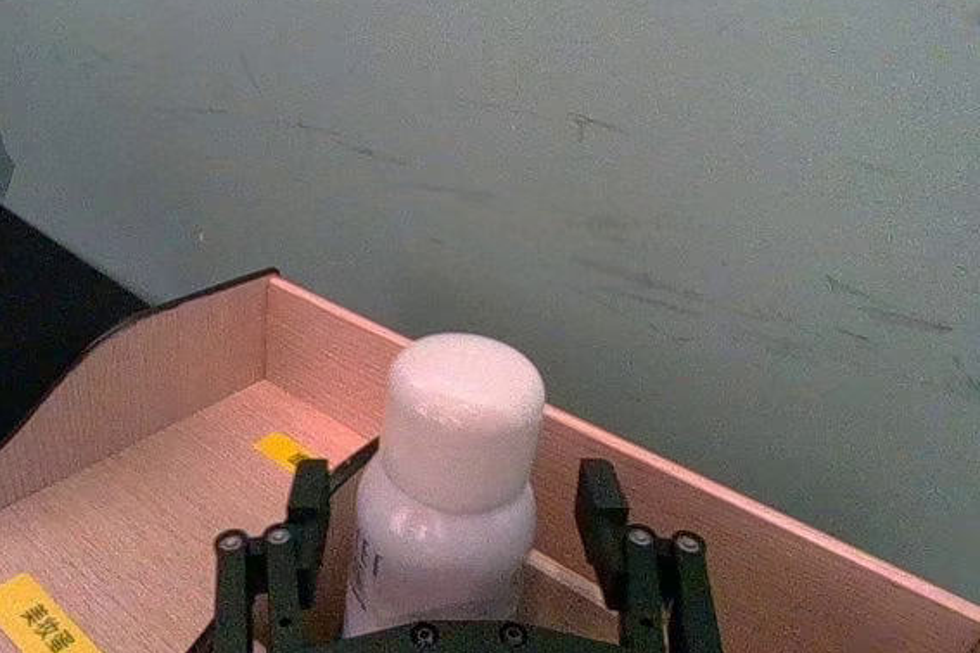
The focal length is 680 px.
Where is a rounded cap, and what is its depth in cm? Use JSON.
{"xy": [467, 394], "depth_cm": 14.0}
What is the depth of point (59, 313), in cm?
51.5
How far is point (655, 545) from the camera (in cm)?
13.9
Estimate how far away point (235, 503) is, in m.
0.25
